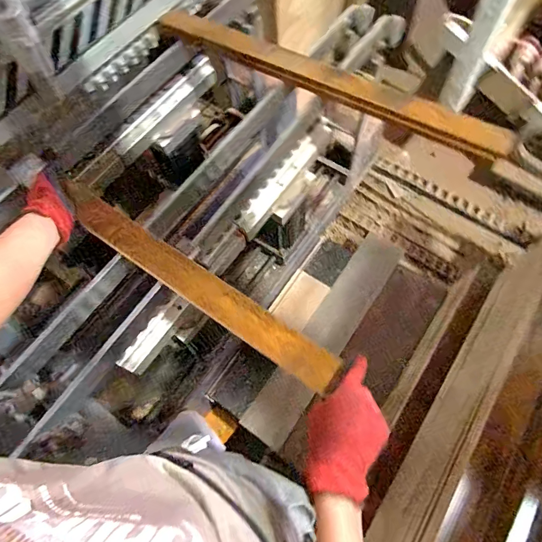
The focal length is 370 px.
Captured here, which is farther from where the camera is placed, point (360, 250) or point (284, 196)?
point (360, 250)

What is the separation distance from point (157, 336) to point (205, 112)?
0.643 m

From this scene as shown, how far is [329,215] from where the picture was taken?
4.026 ft

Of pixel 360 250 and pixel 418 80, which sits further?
pixel 418 80

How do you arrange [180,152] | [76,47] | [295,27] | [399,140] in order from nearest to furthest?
[76,47] < [180,152] < [295,27] < [399,140]

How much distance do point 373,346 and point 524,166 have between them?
3.462 ft

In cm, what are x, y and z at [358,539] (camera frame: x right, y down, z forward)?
(9.6, 29.7, 41.2)

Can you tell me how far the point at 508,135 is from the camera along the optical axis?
1498mm

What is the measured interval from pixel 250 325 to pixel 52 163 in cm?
54.5

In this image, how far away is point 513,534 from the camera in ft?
1.698

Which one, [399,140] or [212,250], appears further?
[399,140]

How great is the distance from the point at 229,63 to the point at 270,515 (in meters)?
1.116

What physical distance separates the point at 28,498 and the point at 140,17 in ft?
2.770

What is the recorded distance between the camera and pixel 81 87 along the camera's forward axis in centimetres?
73.3

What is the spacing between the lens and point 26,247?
1.562ft

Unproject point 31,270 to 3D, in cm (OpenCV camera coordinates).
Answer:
(-30.5, 0.0, 47.5)

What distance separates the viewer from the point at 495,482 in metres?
0.551

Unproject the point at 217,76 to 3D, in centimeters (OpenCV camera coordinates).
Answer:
(-14.2, -52.2, 99.9)

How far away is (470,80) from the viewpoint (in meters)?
1.271

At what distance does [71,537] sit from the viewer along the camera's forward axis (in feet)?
0.787

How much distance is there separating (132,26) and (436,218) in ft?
4.088

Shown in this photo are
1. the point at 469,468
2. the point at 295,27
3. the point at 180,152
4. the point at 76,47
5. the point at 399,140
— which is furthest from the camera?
the point at 399,140

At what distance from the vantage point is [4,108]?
2.068 ft
